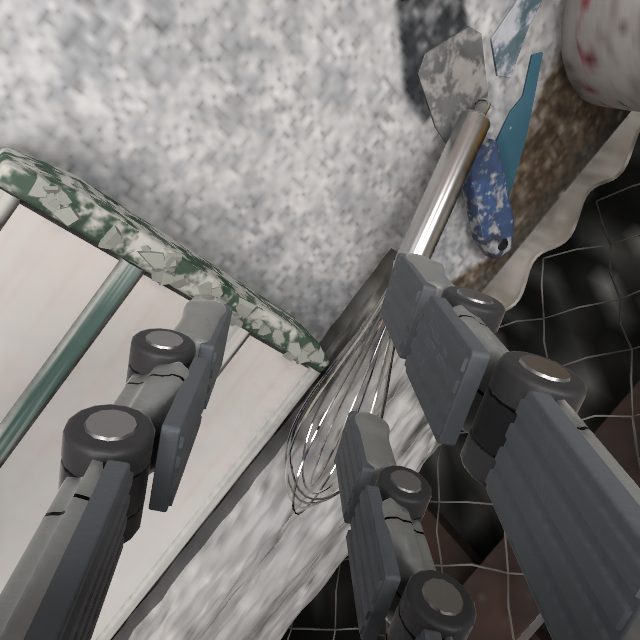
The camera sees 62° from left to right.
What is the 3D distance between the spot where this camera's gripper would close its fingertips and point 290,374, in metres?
0.19

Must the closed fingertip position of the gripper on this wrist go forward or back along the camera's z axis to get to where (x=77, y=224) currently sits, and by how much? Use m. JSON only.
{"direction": "forward", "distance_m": 0.088}

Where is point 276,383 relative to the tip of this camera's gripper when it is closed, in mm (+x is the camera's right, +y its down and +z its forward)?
(-20, 22, 183)

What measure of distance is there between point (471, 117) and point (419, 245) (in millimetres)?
87

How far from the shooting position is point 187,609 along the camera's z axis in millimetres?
376

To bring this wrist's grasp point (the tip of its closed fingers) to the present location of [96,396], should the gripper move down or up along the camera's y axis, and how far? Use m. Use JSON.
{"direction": "down", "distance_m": 0.023}

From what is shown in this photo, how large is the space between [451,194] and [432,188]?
0.040 feet

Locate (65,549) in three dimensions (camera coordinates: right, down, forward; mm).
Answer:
(-33, 30, 69)

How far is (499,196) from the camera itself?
1.240 ft

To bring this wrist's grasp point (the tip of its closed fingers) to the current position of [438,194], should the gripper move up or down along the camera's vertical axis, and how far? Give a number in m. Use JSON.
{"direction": "up", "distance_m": 0.094}

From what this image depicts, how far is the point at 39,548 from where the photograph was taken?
0.07m

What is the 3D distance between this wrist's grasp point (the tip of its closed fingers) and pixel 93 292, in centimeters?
14.8

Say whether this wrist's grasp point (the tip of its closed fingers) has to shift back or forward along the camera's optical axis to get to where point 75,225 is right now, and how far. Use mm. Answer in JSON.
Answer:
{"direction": "forward", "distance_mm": 88}

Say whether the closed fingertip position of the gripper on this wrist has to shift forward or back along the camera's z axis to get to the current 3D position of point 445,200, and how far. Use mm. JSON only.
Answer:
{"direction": "forward", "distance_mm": 185}

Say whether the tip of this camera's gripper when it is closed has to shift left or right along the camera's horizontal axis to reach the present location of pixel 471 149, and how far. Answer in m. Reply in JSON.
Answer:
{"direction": "right", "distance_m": 0.101}

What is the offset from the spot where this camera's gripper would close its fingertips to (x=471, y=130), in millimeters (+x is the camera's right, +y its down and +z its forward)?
(101, -135, 187)

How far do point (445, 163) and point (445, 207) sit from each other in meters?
0.03

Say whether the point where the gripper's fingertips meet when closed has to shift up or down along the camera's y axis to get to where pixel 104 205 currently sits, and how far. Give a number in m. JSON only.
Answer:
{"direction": "up", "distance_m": 0.068}

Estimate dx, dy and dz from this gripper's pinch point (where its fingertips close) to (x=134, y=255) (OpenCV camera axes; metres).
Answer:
(-0.081, -0.047, 0.106)

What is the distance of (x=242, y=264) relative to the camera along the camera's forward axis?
32.6cm
